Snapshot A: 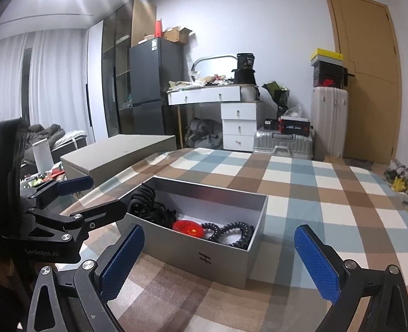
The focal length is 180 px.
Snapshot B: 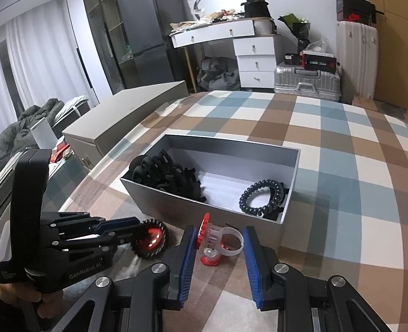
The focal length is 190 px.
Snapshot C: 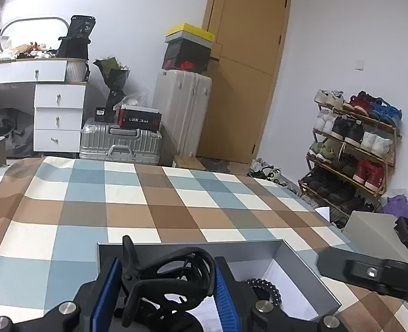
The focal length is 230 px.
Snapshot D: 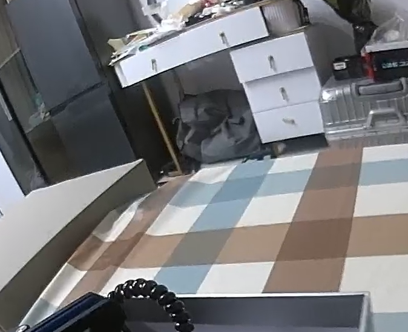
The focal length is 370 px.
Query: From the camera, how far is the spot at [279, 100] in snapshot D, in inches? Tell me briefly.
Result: 64.1 inches or so.
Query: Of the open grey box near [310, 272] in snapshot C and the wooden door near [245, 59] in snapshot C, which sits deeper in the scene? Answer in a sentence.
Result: The wooden door, it's more distant.
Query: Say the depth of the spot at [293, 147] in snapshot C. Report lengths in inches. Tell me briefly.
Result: Estimated at 82.2 inches.
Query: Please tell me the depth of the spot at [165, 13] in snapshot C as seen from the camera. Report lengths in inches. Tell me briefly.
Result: Depth: 66.0 inches.
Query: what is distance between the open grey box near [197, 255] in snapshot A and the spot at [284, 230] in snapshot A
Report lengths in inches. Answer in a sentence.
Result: I'd say 5.6 inches.
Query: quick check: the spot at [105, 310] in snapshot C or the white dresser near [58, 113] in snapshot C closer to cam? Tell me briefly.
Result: The spot at [105, 310] in snapshot C, I think.
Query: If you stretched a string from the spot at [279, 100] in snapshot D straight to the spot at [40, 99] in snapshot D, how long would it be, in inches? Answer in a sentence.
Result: The distance is about 61.1 inches.
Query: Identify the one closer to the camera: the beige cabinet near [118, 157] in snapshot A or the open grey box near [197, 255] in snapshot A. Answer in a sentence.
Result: That's the open grey box.
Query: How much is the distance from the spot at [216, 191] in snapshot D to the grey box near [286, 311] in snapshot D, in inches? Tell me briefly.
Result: Best guess: 13.1 inches.
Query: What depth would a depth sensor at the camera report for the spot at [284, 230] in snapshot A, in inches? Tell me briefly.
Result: Around 9.0 inches.
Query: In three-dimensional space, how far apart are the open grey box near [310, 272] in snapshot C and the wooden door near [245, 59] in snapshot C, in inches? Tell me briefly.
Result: Roughly 89.9 inches.
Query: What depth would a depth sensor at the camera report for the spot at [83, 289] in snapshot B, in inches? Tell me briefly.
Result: Around 6.6 inches.
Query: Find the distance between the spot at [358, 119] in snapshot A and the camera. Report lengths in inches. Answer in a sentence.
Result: The camera is 54.1 inches from the spot at [358, 119] in snapshot A.
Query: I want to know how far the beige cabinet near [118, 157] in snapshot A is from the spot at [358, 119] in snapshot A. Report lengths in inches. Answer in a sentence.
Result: The distance is about 85.7 inches.
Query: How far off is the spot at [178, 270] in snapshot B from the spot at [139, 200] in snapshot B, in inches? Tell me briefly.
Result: roughly 6.4 inches
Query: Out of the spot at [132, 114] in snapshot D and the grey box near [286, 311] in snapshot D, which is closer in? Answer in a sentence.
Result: The grey box near [286, 311] in snapshot D is closest.
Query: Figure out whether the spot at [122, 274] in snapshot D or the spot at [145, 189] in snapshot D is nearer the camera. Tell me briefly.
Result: Should be the spot at [122, 274] in snapshot D.
